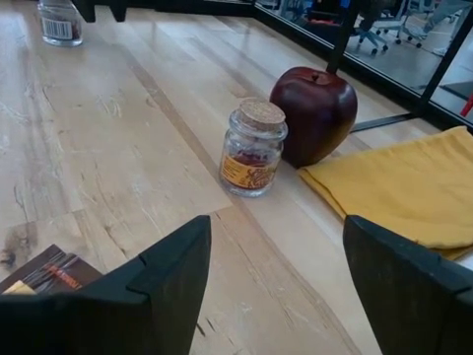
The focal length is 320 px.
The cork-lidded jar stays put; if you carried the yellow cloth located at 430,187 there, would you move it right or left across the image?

Left

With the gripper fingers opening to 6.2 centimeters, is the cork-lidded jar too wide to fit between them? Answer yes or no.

No

